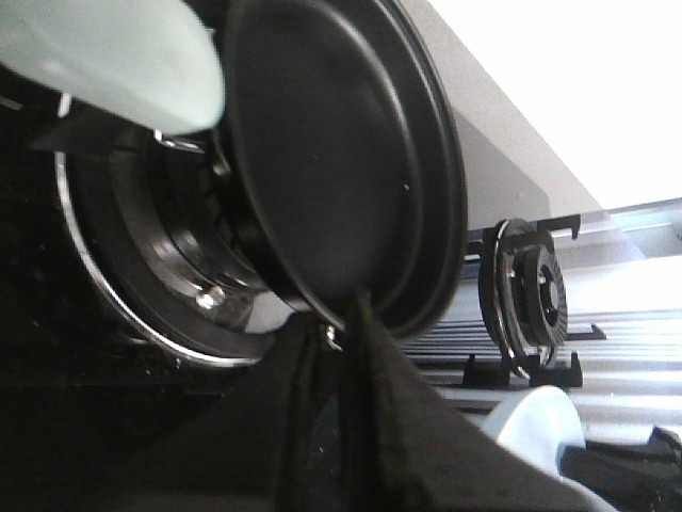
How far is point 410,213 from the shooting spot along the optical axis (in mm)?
277

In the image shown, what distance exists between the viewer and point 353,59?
9.99 inches

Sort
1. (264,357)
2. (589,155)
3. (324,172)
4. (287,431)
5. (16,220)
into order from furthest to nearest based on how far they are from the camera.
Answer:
(589,155) → (324,172) → (16,220) → (264,357) → (287,431)

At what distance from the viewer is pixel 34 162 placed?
0.191m

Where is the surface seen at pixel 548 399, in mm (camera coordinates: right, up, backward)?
(142, -115, -362)

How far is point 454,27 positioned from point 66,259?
19.31 inches

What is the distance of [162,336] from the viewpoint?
8.44 inches

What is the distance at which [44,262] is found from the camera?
187 mm

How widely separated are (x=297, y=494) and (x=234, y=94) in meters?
0.115

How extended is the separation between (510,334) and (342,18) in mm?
396

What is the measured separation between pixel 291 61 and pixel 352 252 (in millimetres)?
86

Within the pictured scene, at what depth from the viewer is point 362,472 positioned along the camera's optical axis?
8.1 centimetres

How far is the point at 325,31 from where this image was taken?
23.7 cm

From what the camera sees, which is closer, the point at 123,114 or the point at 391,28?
the point at 123,114

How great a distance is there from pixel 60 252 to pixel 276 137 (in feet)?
0.295

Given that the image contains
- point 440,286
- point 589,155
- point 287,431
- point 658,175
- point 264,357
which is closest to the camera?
point 287,431

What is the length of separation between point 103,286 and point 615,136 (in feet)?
2.650

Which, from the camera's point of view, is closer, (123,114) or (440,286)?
(123,114)

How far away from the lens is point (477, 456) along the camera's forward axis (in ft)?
0.216

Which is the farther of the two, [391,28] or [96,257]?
[391,28]

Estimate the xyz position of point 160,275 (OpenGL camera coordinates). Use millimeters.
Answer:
(-73, -17, -210)

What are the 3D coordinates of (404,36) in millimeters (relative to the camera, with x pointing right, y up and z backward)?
(31, 97, -260)

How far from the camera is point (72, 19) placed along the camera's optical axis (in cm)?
8.6
